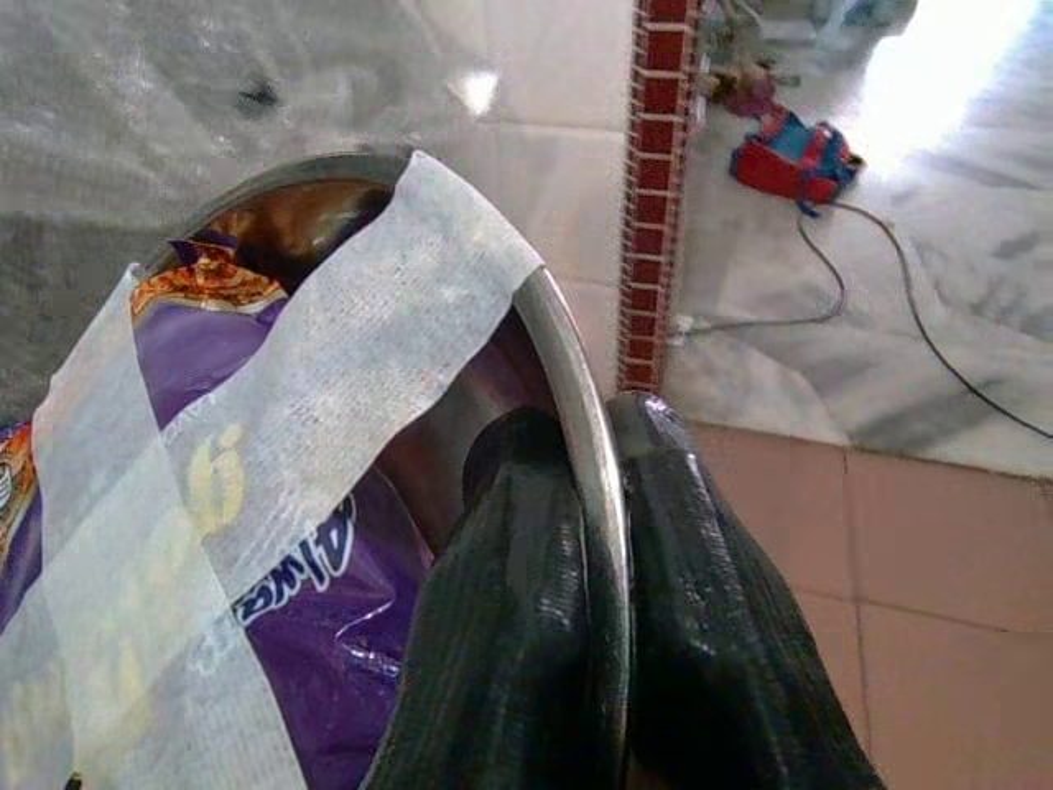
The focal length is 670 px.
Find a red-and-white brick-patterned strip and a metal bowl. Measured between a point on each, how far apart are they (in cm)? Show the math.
Red-and-white brick-patterned strip: pixel (663, 23), depth ≈ 73.1 cm
Metal bowl: pixel (290, 214), depth ≈ 13.6 cm
Offset across the image ≈ 41.6 cm
Depth offset = 73.1 - 13.6 = 59.5 cm
Straight-line distance = sqrt(offset across the image^2 + depth offset^2) = sqrt(41.6^2 + 59.5^2) = 72.6 cm
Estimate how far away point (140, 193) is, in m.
0.34
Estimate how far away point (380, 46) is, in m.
0.47
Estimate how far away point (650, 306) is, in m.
0.99
